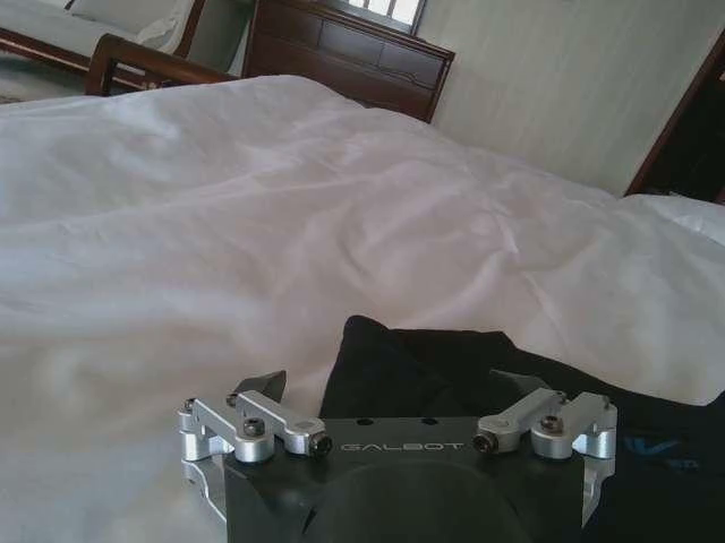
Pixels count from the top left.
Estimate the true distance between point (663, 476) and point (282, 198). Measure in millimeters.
approx. 332 millimetres
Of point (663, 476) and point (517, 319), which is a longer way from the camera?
point (517, 319)
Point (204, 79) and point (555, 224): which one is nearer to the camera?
point (555, 224)
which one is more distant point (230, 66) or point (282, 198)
point (230, 66)
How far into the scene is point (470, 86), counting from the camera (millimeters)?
approx. 3003 millimetres
